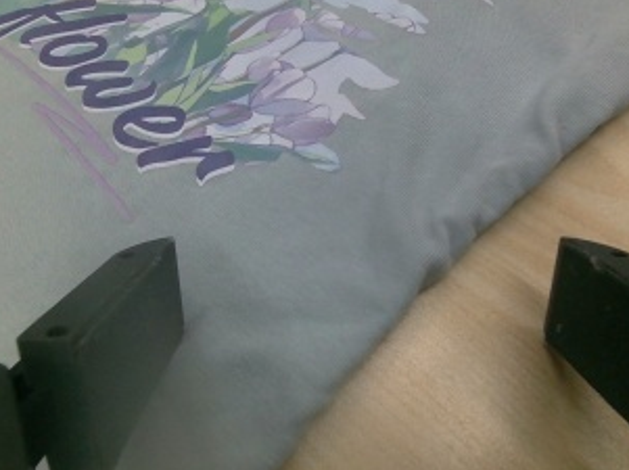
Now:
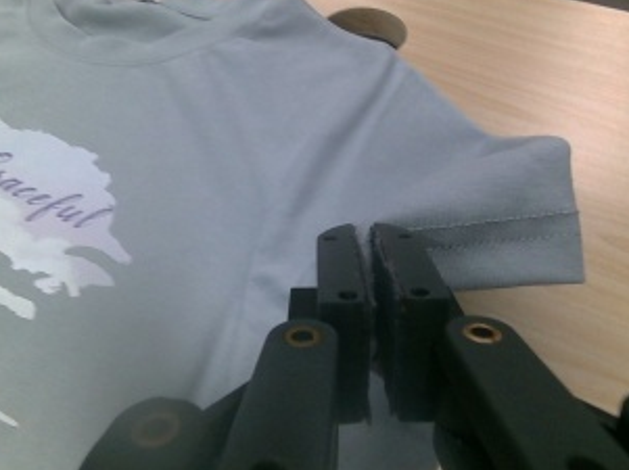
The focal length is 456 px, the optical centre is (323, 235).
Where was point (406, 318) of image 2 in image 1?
on the gripper
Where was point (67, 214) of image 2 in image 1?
out of view
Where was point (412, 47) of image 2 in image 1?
out of view
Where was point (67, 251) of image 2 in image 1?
out of view
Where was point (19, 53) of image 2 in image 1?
out of view
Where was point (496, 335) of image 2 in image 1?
on the gripper
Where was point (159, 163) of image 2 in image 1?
out of view
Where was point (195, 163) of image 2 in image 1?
out of view
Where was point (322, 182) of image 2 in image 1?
out of view
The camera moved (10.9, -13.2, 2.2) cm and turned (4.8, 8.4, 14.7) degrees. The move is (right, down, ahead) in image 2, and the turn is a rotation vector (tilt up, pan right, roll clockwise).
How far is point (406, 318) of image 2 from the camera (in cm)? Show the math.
Same point in image 1: it moves with the camera, so can't triangulate
Depth ≈ 7.8 cm
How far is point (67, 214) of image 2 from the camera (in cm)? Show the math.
Same point in image 1: out of view, so can't triangulate
Depth ≈ 18.8 cm
